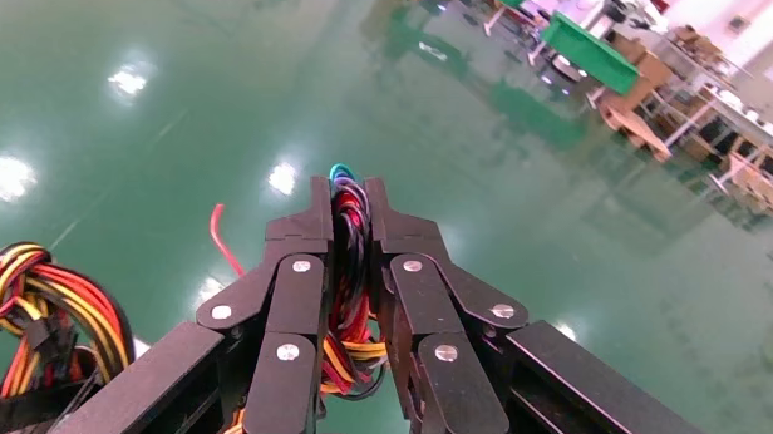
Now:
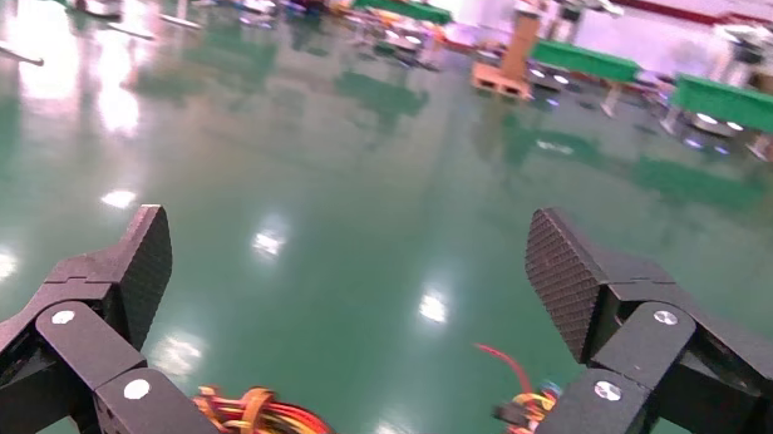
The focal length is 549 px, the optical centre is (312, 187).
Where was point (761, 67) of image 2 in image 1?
[619, 25]
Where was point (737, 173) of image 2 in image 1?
[570, 115]
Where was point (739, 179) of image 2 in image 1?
[570, 121]
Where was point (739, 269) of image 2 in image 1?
[547, 196]
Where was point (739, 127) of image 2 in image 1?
[585, 74]
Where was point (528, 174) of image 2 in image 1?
[401, 72]
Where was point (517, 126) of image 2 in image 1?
[404, 21]
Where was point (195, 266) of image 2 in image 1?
[33, 86]
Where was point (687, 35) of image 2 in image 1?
out of view
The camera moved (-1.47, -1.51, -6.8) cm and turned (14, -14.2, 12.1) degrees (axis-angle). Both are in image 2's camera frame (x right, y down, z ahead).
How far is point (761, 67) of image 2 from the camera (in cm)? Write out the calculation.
Match in image 1: (619, 25)
Lens distortion: small
With the camera's turn undone = (619, 25) rotated by (-14, 14.2, -12.1) degrees = (768, 65)
Parallax in x = 768 - 761 = 7 px, too small to triangulate
Estimated depth ≈ 523.1 cm
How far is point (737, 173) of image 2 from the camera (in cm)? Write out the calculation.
Match in image 1: (570, 115)
Lens distortion: small
With the camera's turn undone = (570, 115) rotated by (-14, 14.2, -12.1) degrees = (745, 172)
Parallax in x = 745 - 737 = 8 px, too small to triangulate
Estimated depth ≈ 404.7 cm
